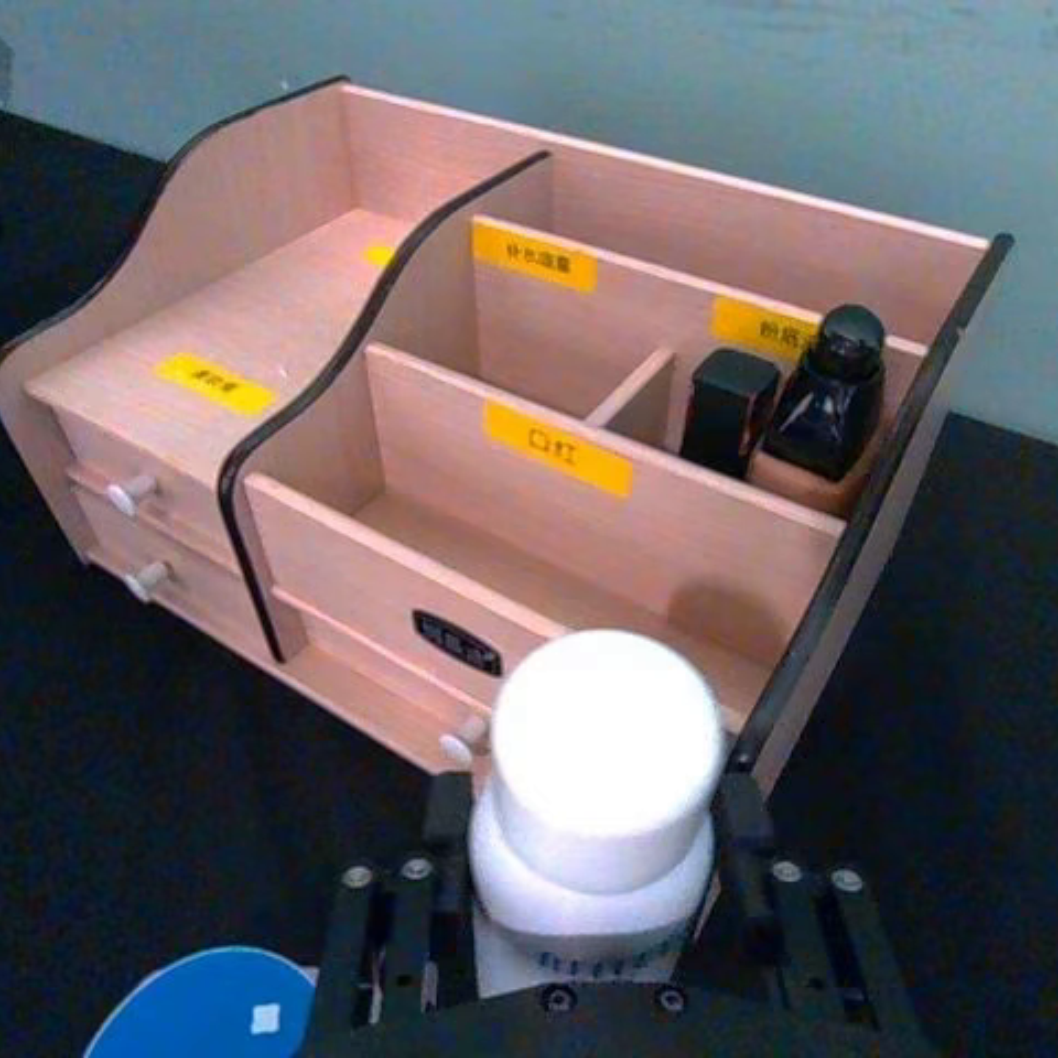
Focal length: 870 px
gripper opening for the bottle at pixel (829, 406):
2.4 cm.
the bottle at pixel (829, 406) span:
4.2 cm.
